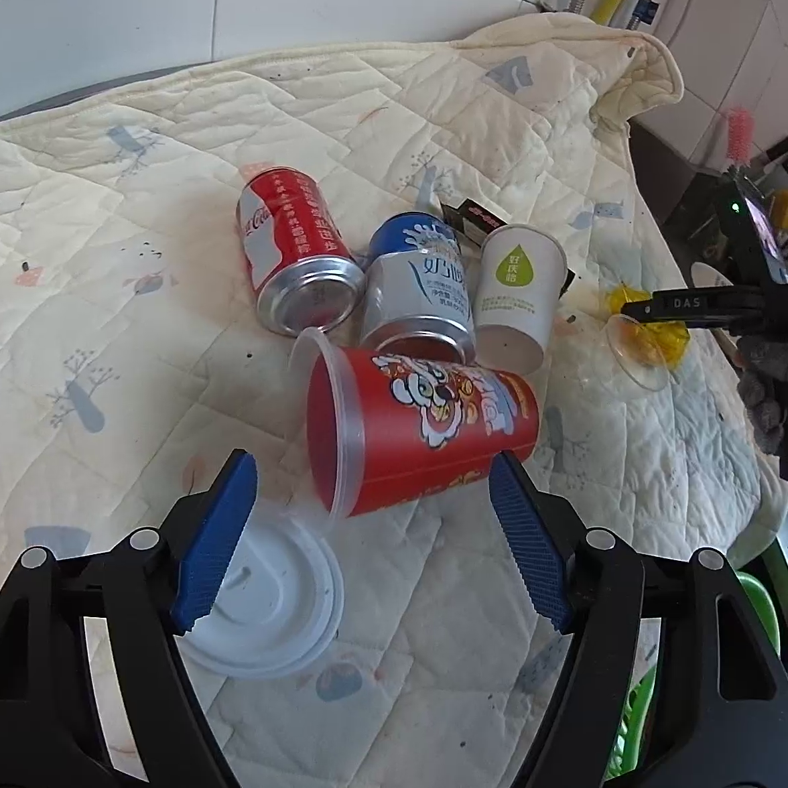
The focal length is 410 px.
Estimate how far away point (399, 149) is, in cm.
34.4
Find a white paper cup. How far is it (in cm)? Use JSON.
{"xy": [518, 299], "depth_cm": 23.9}
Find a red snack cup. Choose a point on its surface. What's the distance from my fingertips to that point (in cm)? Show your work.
Where the fingertips would meet: pixel (373, 457), depth ≈ 13.1 cm
Red snack cup: pixel (425, 425), depth ≈ 16.0 cm
Forward = object depth - fingertip depth = 16.0 - 13.1 = 2.9 cm
Right of the fingertips ≈ 2.0 cm
Down from the fingertips ≈ -0.5 cm
Total distance = √(forward² + right² + down²) = √(2.9² + 2.0² + (-0.5)²) = 3.6 cm
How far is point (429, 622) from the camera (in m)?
0.174
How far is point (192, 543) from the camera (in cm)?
7.4
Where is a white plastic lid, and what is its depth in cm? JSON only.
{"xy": [277, 594], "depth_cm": 15.5}
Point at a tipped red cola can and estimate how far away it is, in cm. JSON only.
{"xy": [291, 251], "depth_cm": 21.5}
